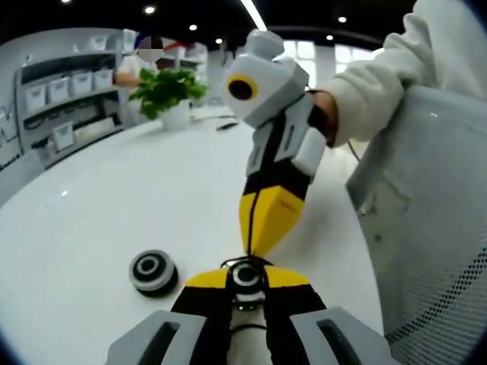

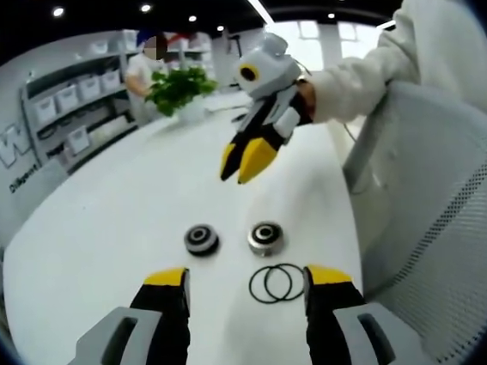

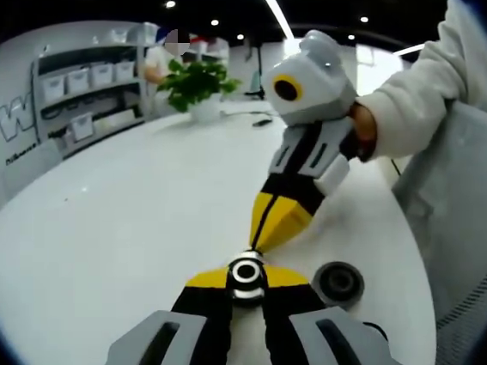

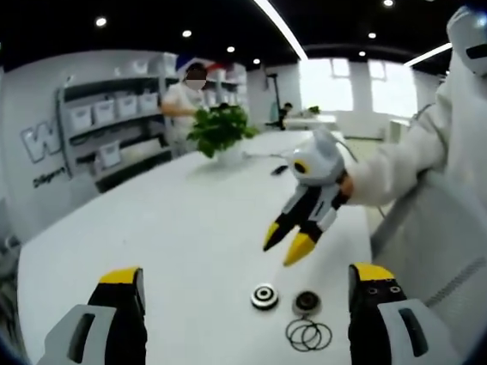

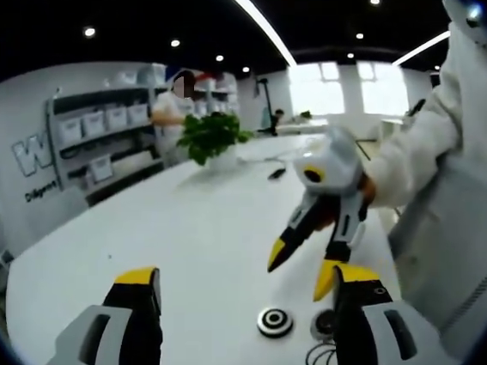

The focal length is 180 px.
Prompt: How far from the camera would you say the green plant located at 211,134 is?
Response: 0.764 meters

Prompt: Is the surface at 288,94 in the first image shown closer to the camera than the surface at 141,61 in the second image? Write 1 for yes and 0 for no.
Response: 1

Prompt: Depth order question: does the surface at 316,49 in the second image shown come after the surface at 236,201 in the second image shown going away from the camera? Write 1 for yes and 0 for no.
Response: 1

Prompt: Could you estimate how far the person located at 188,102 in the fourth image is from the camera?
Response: 1.518 meters

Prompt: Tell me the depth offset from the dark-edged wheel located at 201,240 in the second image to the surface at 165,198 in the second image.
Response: 0.120 meters

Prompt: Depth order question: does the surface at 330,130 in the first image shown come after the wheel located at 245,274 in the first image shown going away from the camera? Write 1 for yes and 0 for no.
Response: 1

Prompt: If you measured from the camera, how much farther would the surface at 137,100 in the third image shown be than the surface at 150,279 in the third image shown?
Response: 2.115 meters

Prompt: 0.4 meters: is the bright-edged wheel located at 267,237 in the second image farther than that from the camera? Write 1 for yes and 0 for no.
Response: 0

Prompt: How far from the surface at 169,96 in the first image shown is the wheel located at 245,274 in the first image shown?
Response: 0.743 meters

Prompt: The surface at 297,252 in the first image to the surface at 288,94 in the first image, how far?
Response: 0.142 meters

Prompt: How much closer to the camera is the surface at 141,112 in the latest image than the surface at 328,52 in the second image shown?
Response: 1.495 meters

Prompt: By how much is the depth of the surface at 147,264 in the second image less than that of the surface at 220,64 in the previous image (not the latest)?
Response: 3.404 meters

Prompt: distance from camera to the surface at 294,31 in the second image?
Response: 3.377 meters

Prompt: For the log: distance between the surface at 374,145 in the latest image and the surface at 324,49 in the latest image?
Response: 2.647 meters

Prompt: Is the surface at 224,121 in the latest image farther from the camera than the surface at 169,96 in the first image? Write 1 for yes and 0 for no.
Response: 1

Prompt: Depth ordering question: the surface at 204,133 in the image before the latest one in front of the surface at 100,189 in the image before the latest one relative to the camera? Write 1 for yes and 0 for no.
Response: 1

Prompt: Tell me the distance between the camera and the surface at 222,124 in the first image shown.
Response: 0.733 meters

